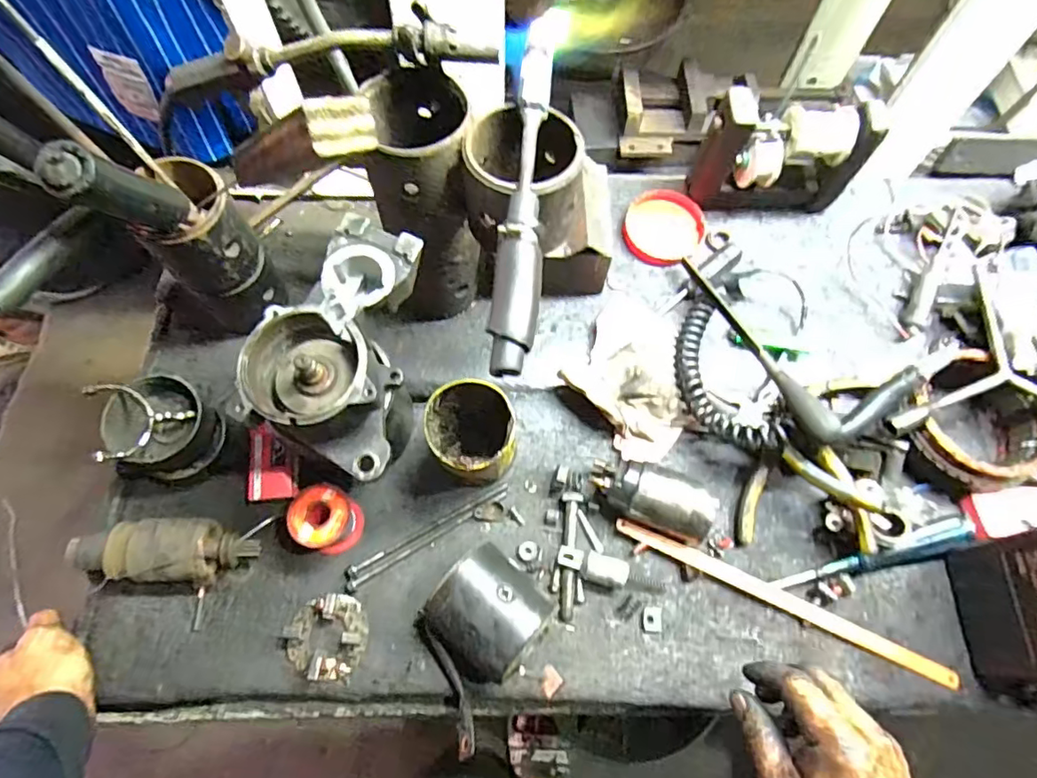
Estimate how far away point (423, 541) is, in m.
0.52
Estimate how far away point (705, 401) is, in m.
0.54
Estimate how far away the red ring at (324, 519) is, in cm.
51.3
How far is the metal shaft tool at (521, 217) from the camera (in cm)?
37.7
